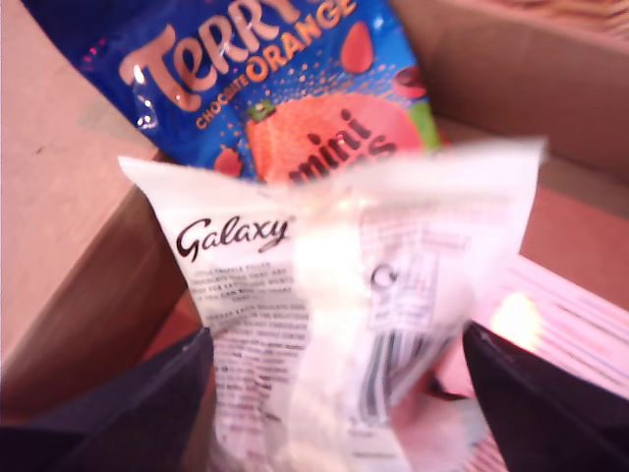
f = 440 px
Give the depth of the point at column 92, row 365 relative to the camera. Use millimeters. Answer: 177 millimeters
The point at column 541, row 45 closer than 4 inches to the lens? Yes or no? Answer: no
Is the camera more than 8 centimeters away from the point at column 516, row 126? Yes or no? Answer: yes
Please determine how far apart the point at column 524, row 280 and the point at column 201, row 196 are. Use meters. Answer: 0.131 meters
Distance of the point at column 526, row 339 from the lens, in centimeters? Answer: 17.5 centimeters
